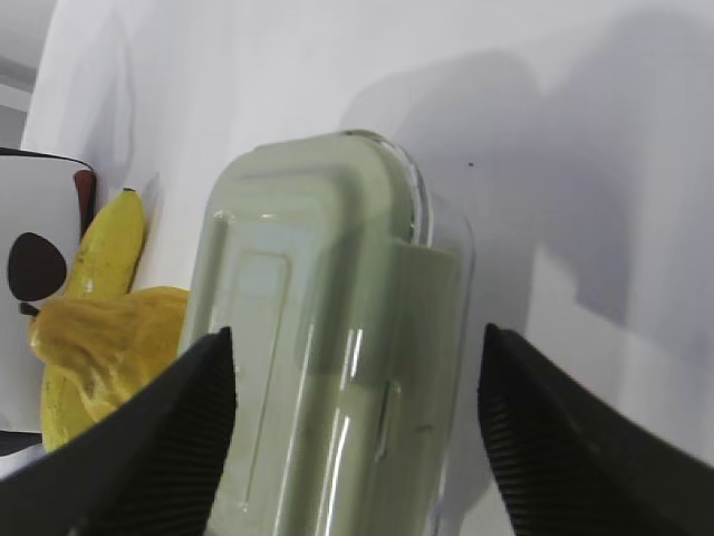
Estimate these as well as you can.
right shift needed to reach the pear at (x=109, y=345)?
No.
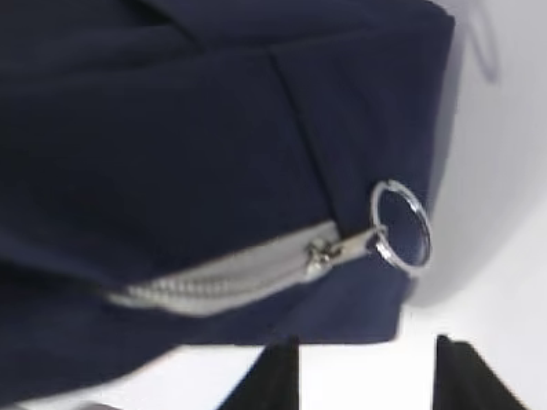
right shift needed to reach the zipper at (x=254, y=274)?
No.
